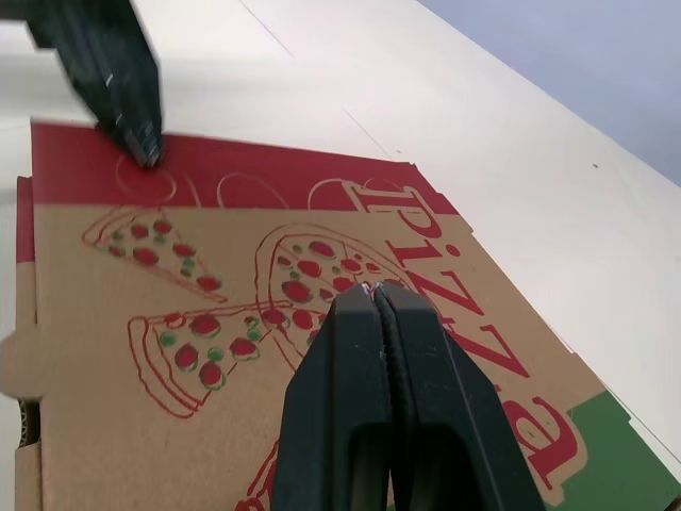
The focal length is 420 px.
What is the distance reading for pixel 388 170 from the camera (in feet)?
0.825

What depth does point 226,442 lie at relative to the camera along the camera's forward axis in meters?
0.113

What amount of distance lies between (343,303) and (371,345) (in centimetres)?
1.4

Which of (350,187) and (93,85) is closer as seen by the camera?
(93,85)

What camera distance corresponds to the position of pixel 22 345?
110 millimetres

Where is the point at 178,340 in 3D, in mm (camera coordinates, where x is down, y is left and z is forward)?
(26, 51, 128)

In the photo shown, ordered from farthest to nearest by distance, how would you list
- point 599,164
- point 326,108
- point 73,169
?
point 599,164, point 326,108, point 73,169

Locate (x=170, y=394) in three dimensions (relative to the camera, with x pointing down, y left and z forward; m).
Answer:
(0.039, 0.048, 0.117)

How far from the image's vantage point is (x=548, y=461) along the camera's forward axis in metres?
0.152

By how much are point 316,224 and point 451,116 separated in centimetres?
32.7

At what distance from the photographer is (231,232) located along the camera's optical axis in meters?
0.168

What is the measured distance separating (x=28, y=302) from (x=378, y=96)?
392 millimetres

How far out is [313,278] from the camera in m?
0.168

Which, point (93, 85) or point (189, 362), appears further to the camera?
point (93, 85)

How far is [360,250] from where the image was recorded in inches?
7.57

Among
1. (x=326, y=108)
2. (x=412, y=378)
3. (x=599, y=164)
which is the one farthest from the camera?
(x=599, y=164)

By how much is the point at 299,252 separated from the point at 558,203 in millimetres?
313

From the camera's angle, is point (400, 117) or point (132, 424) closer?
point (132, 424)

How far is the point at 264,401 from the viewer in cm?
12.6

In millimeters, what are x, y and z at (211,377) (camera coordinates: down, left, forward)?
(36, 39, 124)

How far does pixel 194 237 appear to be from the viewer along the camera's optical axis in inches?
6.25

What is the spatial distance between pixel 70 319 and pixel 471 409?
11.5 cm

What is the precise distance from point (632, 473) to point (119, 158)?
9.62 inches
